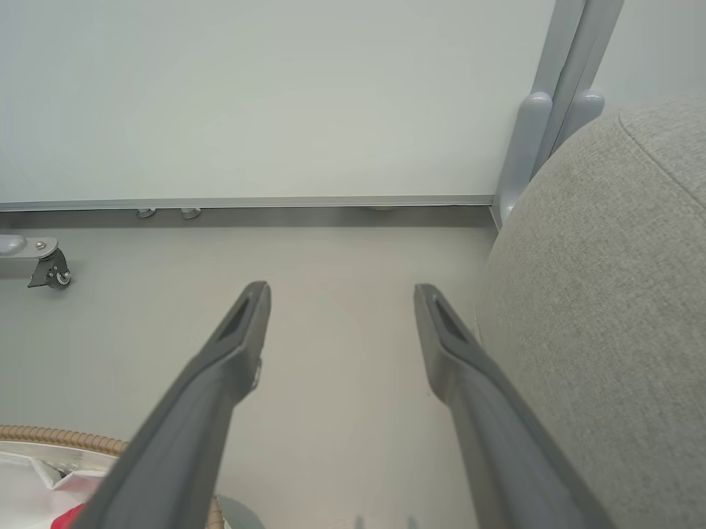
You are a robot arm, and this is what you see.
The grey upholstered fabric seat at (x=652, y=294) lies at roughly 17 cm from the camera.
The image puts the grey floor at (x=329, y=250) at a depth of 62 cm.
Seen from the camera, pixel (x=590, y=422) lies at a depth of 18 cm.
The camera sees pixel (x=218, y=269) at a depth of 59 cm.
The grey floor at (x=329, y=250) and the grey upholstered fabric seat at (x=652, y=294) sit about 48 cm from each other.
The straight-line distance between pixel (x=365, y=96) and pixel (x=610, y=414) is 44 cm.
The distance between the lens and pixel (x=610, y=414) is 17 cm.
